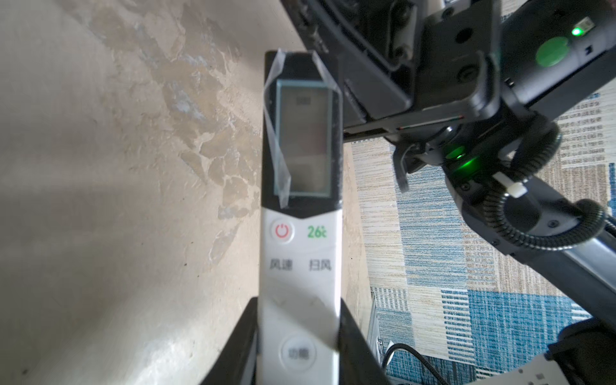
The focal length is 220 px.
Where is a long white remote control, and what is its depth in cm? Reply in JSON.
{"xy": [298, 357], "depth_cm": 7.1}
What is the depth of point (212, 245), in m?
0.14
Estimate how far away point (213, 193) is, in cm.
14.9
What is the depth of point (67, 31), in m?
0.09
